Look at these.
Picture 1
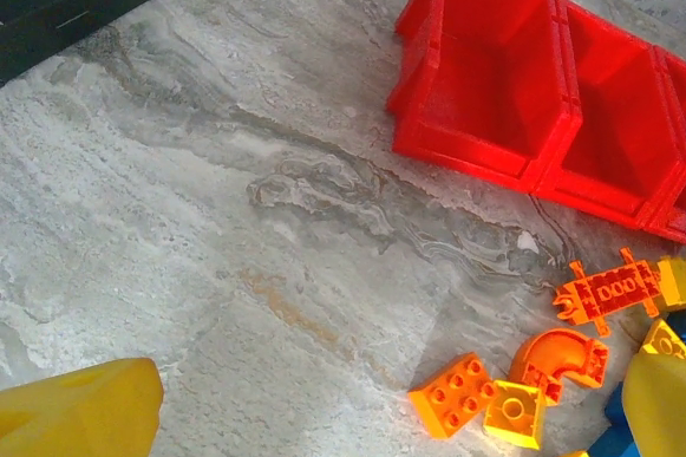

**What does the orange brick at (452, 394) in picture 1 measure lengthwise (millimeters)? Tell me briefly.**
Around 51 millimetres, longest side.

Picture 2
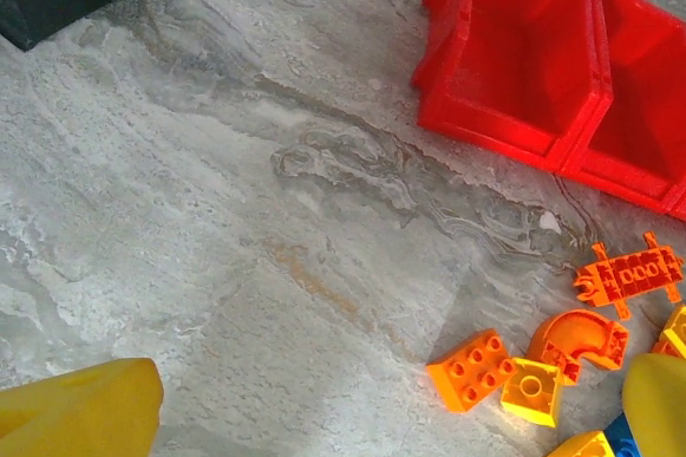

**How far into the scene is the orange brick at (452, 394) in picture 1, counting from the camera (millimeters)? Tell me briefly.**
That's 283 millimetres.

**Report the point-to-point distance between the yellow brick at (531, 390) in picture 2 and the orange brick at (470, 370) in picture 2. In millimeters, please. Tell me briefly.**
49 millimetres or so.

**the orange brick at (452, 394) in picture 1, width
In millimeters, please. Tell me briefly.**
I'd put it at 32 millimetres.

